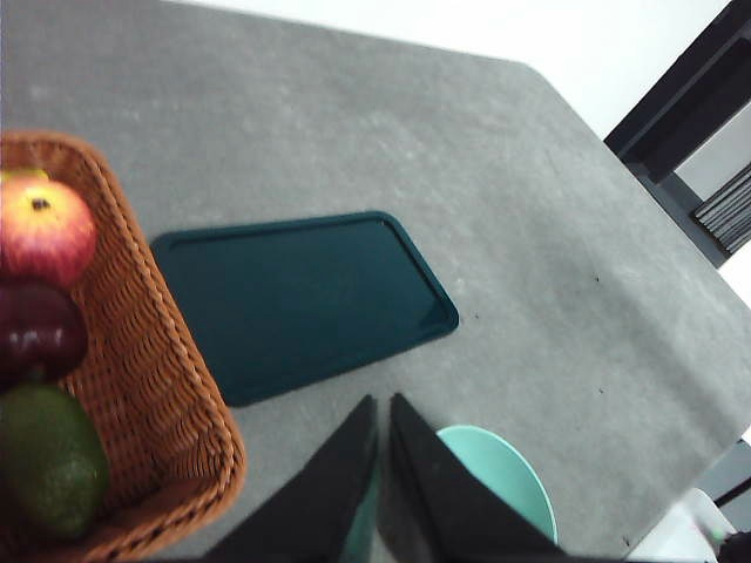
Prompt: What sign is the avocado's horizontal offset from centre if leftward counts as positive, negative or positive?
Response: positive

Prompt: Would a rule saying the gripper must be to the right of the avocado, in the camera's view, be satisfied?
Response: yes

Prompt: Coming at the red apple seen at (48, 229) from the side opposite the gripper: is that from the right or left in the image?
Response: left

